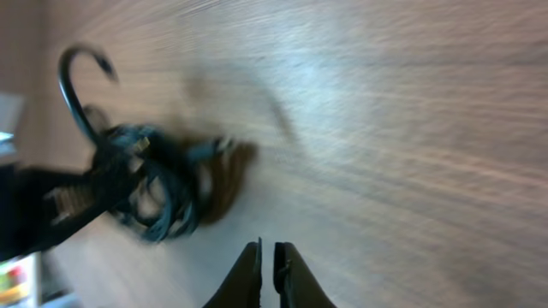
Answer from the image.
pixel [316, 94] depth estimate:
0.163 metres
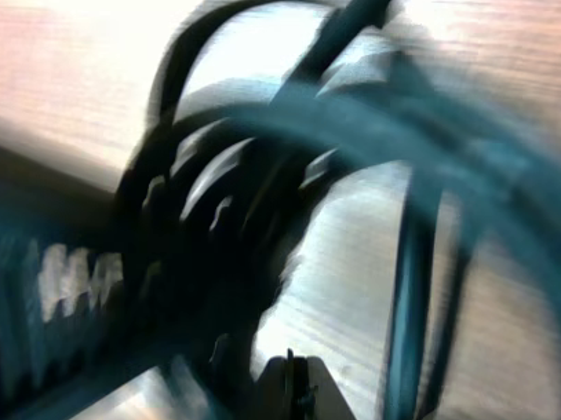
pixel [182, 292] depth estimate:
0.103 metres
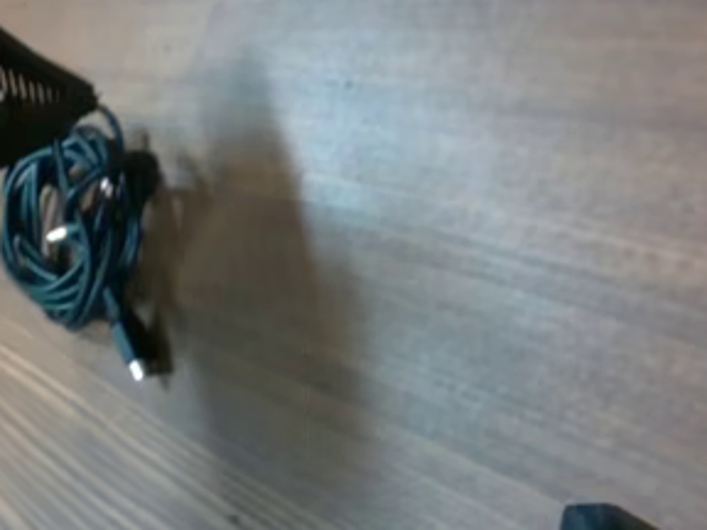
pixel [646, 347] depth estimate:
0.283 metres
